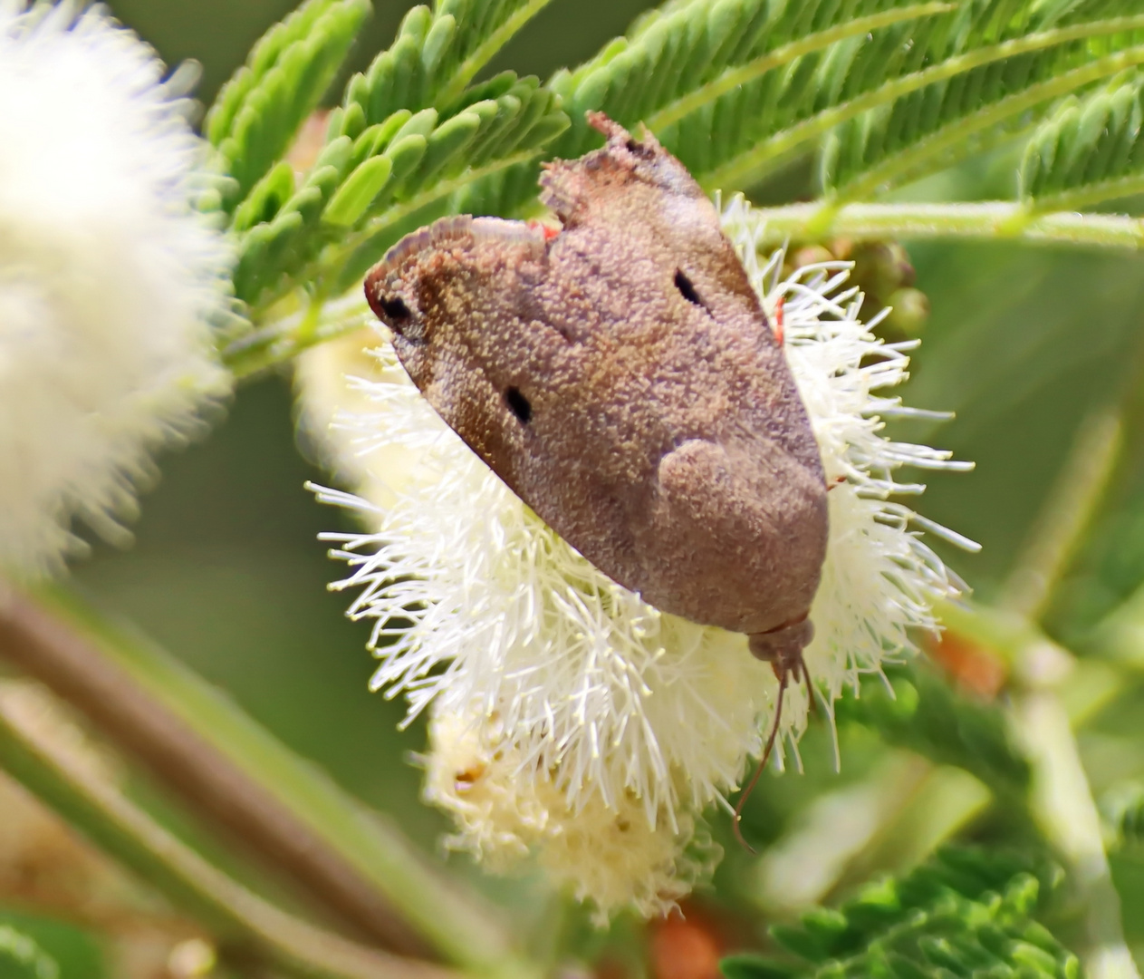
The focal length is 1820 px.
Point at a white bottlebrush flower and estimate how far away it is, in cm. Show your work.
Location: (590, 646)
Edge pixels: (429, 755), (916, 446)
Span in the image = sqrt((916 - 429)^2 + (755 - 446)^2) = 577 px
Actual span ≈ 1.5 cm
Distance from the camera = focal length * actual span / span in the image = 1820 * 1.5 / 577 = 4.7 cm
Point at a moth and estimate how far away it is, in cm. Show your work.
Location: (629, 388)
Edge pixels: (468, 217), (812, 697)
Span in the image = sqrt((812 - 468)^2 + (697 - 217)^2) = 591 px
Actual span ≈ 1.4 cm
Distance from the camera = focal length * actual span / span in the image = 1820 * 1.4 / 591 = 4.3 cm
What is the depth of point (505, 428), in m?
0.04
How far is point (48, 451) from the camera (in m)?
0.05
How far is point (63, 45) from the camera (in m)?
0.05
